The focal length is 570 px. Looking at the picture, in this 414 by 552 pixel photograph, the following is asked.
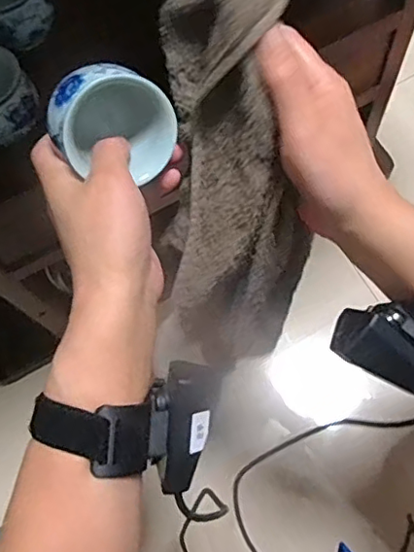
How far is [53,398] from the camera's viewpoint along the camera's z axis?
302mm

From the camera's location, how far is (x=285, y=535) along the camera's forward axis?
0.74 m

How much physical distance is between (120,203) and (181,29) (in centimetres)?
11.3

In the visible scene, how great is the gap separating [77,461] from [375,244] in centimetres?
19.3

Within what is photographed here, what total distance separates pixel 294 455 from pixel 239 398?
0.16m

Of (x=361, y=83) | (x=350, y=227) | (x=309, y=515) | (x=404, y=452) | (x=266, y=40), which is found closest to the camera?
(x=266, y=40)

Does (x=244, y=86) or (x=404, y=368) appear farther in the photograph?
(x=404, y=368)

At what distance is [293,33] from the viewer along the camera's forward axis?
1.033ft

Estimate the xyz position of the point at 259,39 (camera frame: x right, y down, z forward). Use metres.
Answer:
(0.027, -0.120, 0.279)

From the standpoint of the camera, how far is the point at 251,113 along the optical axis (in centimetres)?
30.0

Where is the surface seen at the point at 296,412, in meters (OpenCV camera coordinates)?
(0.141, 0.209, 0.909)

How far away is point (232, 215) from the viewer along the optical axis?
1.128 ft

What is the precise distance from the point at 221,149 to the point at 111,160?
67mm

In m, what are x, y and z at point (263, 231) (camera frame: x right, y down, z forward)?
(0.036, -0.029, 0.358)

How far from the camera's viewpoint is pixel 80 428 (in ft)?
0.98

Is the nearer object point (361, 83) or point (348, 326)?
point (348, 326)

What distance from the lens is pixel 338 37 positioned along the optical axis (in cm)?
59.9

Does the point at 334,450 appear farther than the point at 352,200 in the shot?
Yes

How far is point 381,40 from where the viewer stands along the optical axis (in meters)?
0.58

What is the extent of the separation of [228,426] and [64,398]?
0.64 m

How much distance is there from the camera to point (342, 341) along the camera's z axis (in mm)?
335

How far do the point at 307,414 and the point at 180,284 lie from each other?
591 millimetres

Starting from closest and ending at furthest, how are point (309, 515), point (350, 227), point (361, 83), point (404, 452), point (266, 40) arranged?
point (266, 40) < point (350, 227) < point (361, 83) < point (309, 515) < point (404, 452)
